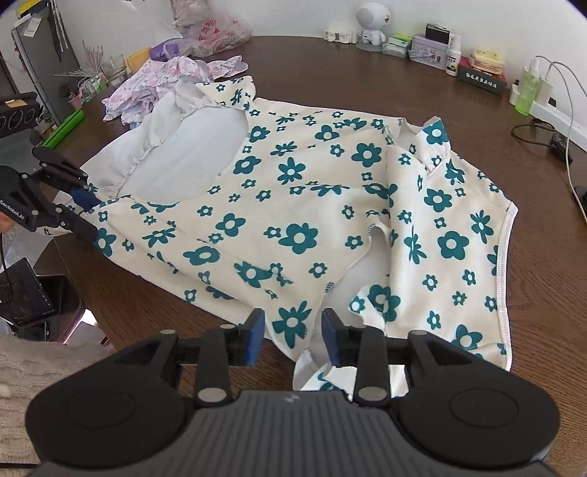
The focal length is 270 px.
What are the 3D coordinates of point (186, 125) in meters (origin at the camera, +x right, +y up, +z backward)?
(-0.158, 0.180, -0.349)

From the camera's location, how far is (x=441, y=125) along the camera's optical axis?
0.236m

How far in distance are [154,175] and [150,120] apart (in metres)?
0.140

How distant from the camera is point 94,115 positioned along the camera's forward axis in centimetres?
52.3

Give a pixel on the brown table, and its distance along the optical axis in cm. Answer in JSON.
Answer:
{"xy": [330, 66], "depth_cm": 45.3}

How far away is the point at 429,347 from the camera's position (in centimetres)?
7.8

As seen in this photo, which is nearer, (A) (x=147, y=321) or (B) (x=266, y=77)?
(A) (x=147, y=321)

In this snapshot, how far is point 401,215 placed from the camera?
19.7cm

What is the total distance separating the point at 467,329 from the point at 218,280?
0.190 metres

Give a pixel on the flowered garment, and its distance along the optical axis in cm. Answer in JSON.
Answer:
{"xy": [301, 235], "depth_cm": 22.7}

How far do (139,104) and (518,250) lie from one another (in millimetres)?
610

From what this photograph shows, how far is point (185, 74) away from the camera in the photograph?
372 millimetres

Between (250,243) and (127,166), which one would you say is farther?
(127,166)

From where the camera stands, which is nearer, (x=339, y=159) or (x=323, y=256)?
(x=323, y=256)

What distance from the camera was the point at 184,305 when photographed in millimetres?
208

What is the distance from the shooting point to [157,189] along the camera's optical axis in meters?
0.290

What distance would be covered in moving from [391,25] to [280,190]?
598mm

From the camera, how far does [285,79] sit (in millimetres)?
428

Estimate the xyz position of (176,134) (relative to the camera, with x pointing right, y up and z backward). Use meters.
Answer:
(-0.170, 0.164, -0.343)
